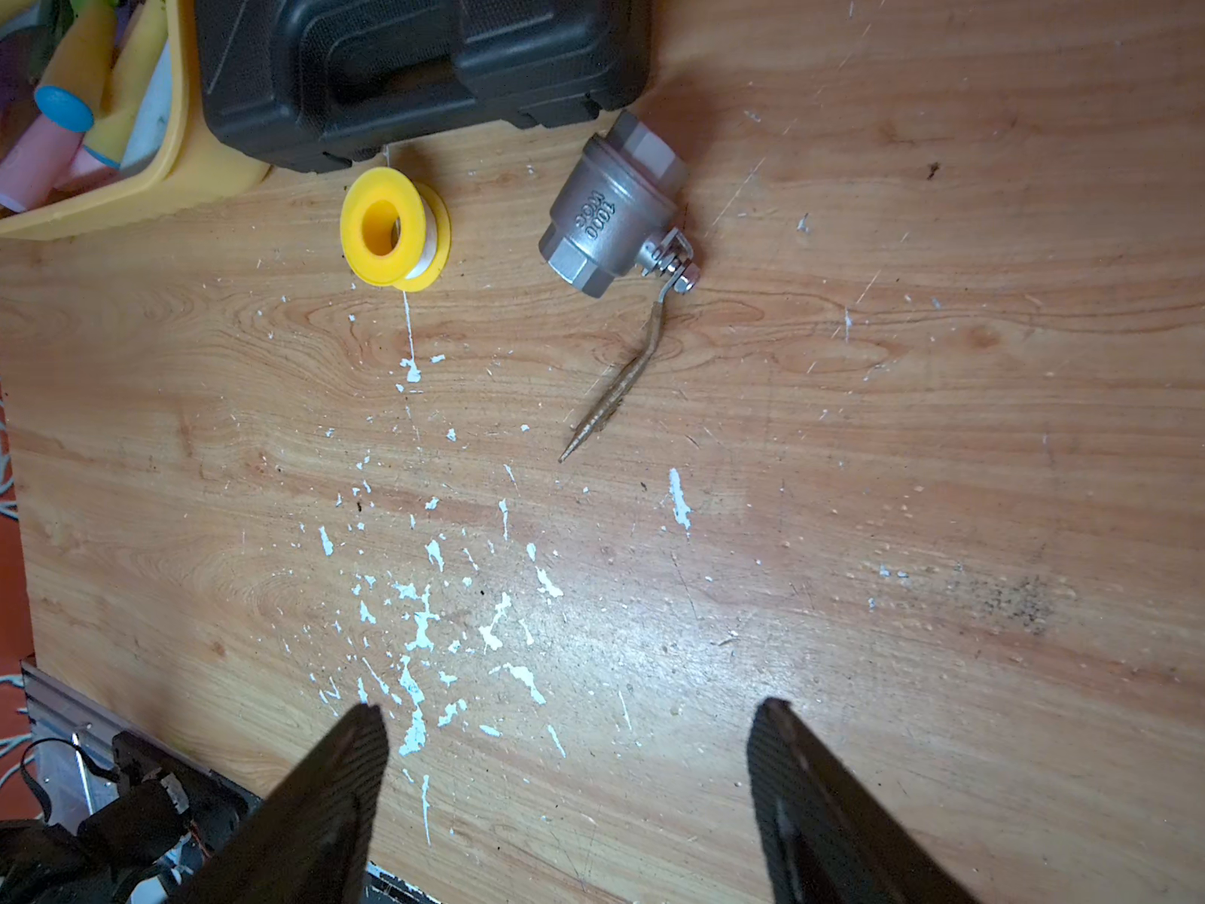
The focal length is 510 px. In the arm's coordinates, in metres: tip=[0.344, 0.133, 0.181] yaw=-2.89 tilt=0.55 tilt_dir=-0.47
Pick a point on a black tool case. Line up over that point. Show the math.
Black tool case: at (330, 80)
Where the gripper would land: (715, 517)
Gap right in the picture ≈ -0.191 m
Gap up in the picture ≈ 0.202 m
Picture right, in the arm's axes = (cos(yaw), sin(yaw)) = (cos(-2.89), sin(-2.89)) = (-0.969, -0.249)
Picture up, in the arm's axes = (-sin(yaw), cos(yaw)) = (0.249, -0.969)
Move = gap right × picture right + gap up × picture up = -0.191 × (-0.969, -0.249) + 0.202 × (0.249, -0.969) = (0.235, -0.148) m
New position = tip + move = (0.344, 0.133) + (0.235, -0.148) = (0.579, -0.015) m
Distance to move = √(0.235² + (-0.148)²) = 0.278 m
Lined up to begin with (within 0.02 m)? 0.278 ≥ 0.02, so no
